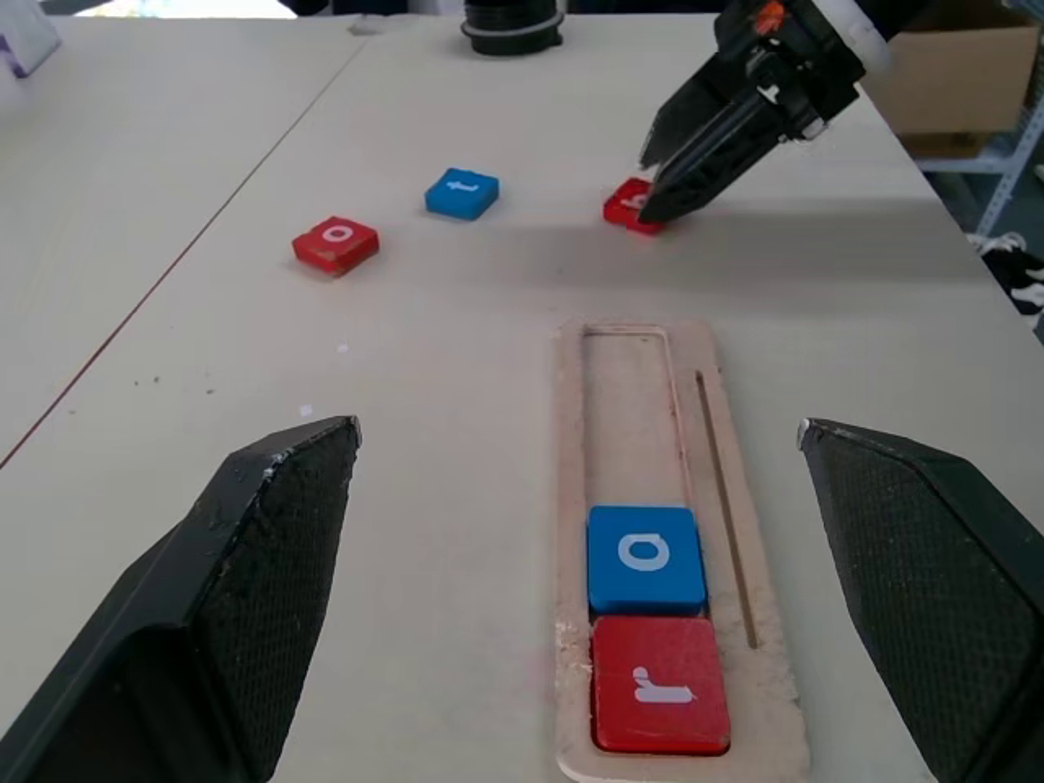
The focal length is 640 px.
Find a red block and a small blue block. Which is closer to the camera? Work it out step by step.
Red block: at (658, 669), depth ≈ 15.8 cm
Small blue block: at (643, 547), depth ≈ 18.1 cm
Compare the depths: 15.8 < 18.1
Answer: red block
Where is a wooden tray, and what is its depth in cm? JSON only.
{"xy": [646, 436], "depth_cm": 21.9}
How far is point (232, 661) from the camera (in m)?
0.062
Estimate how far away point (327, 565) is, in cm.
8.7
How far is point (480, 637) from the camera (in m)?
0.173
